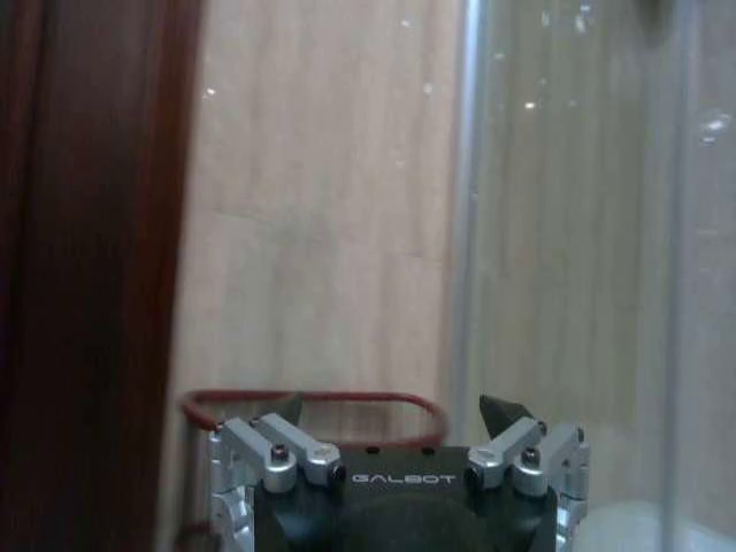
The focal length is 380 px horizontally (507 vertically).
When the surface at column 301, row 53 and the surface at column 687, row 170 are compared by camera distance, the farther is the surface at column 301, row 53.
How much farther the surface at column 383, row 367 is than the surface at column 189, row 108 from the camera: 17.8 cm.
Measured from the camera, the surface at column 550, row 174 is 62.6 cm away.
The surface at column 274, row 377 lies at roughly 57.9 cm from the camera.
The surface at column 274, row 377 lies at a distance from the surface at column 687, row 170 of about 60.4 cm.
Measured from the camera, the surface at column 52, row 412 is 51.8 cm away.
distance from the surface at column 189, row 108 to the surface at column 383, row 367 is roughly 43.7 cm
The distance separating the surface at column 301, row 53 and the surface at column 550, row 174 is roughly 44.0 cm.
